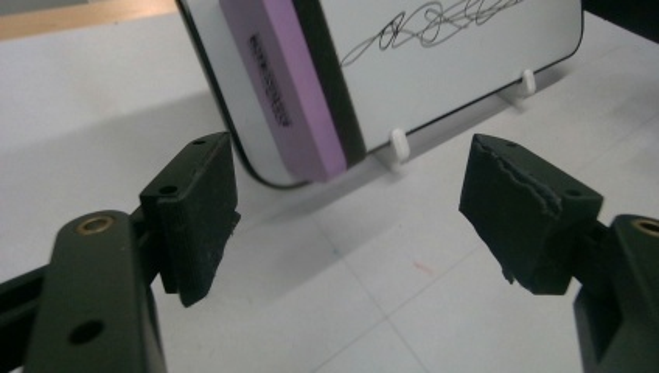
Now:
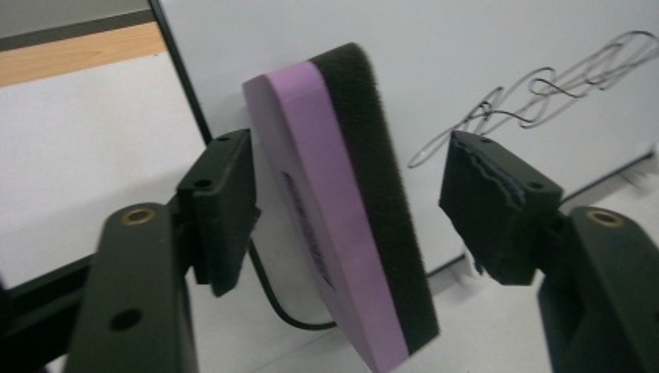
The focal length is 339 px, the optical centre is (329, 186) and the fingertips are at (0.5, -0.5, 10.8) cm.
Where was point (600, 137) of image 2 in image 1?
[482, 61]
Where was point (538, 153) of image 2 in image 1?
[436, 69]
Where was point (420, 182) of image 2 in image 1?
[356, 81]
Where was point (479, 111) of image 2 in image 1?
[389, 28]
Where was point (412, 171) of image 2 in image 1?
[347, 69]
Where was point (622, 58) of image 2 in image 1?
[490, 3]
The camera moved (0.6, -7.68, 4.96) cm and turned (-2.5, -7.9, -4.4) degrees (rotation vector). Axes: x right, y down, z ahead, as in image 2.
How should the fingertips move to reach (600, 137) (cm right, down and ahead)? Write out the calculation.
Same point in image 1: (482, 61)
Lens distortion: small
With the camera's turn undone = (482, 61) rotated by (2.5, 7.9, 4.4) degrees = (557, 48)
Parallax in y = 48 - 137 = -89 px
Pixels from centre = 48 - 186 = -138 px
Depth = (focal length × move down - pixels from centre × move ahead) / parallax = (339 × (-7.68) - (-138) × 4.96) / (-89) = (-2603.52 - (-684.48)) / (-89) = -1919.04 / (-89) = 21.6 cm
Right of the camera ≈ 17.5 cm
Down from the camera ≈ -3.2 cm
Offset = (right, down, depth) - fingertips = (17.5, -3.2, 21.6) - (0.5, -0.5, 10.8) = (17.0, -2.7, 10.8) cm
Between the fingers? no
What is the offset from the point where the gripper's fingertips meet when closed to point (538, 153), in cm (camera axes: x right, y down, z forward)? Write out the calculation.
Same point in image 1: (436, 69)
Lens distortion: small
With the camera's turn undone = (436, 69) rotated by (2.5, 7.9, 4.4) degrees = (503, 56)
Parallax in y = 56 - 153 = -97 px
Pixels from centre = 56 - 186 = -130 px
Depth = (focal length × move down - pixels from centre × move ahead) / parallax = (339 × (-7.68) - (-130) × 4.96) / (-97) = (-2603.52 - (-644.8)) / (-97) = -1958.72 / (-97) = 20.2 cm
Right of the camera ≈ 12.6 cm
Down from the camera ≈ -2.0 cm
Offset = (right, down, depth) - fingertips = (12.6, -2.0, 20.2) - (0.5, -0.5, 10.8) = (12.1, -1.5, 9.4) cm
Between the fingers? no
